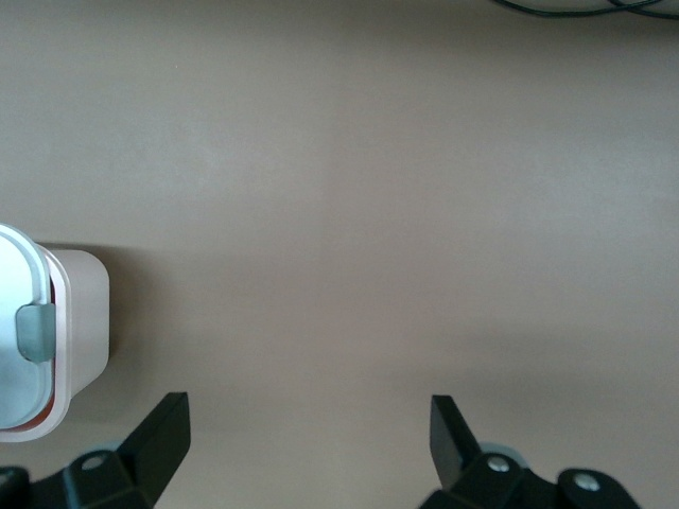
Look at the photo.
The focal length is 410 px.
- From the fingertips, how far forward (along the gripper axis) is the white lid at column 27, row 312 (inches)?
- 10.4 inches
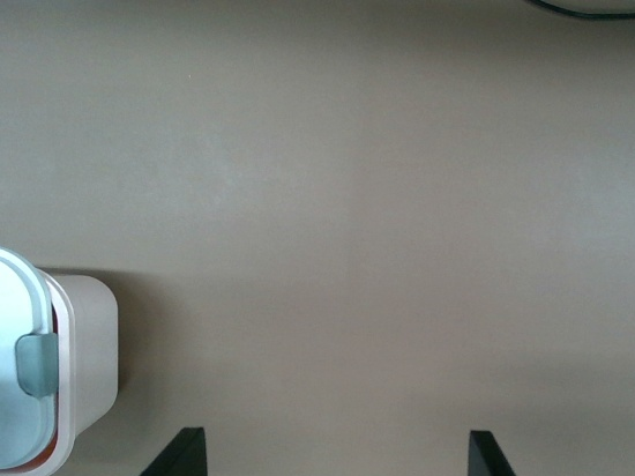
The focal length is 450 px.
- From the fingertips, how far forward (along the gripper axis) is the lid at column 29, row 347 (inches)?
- 10.4 inches
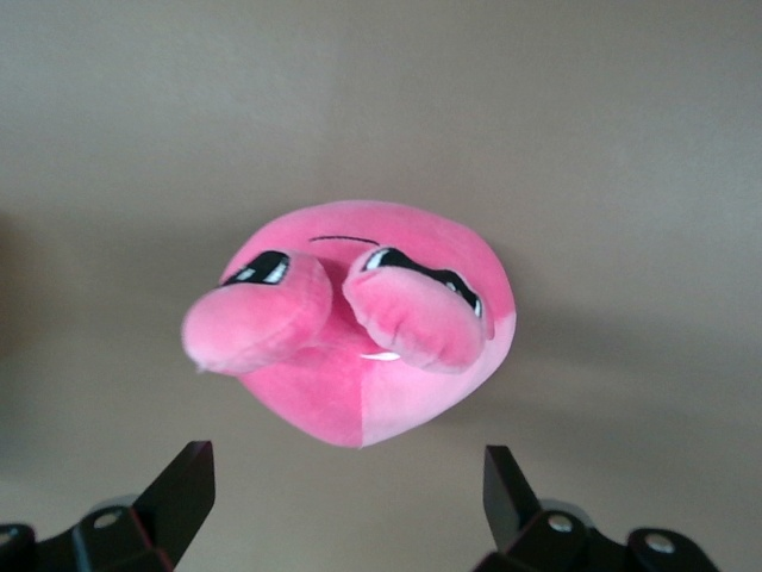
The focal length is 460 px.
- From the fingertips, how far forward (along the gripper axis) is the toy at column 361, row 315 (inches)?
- 0.5 inches
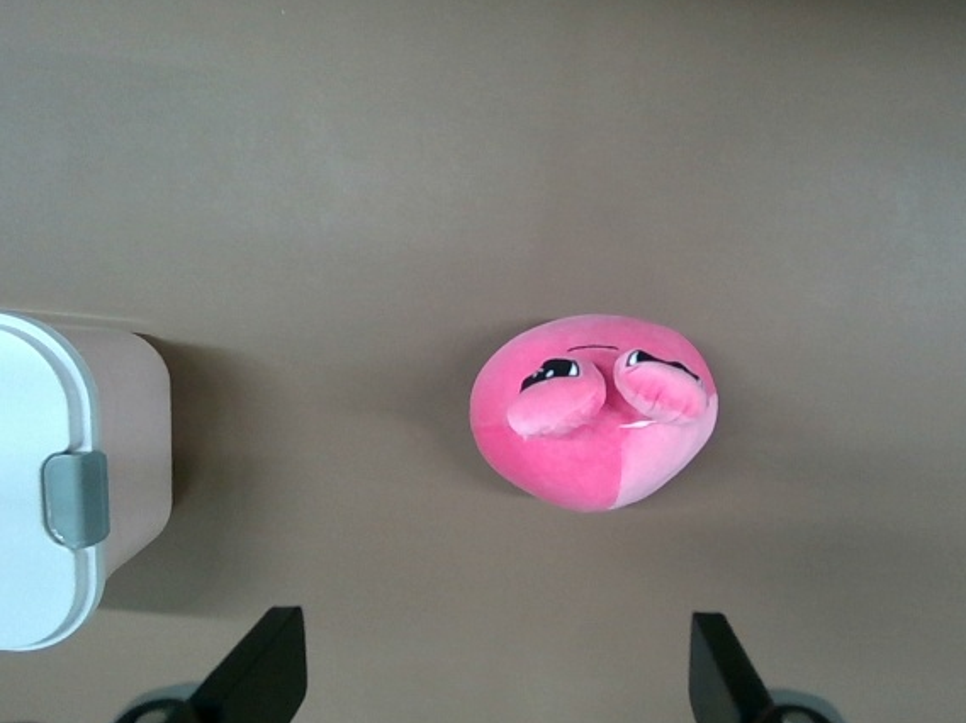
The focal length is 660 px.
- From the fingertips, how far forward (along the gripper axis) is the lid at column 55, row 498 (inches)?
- 9.8 inches
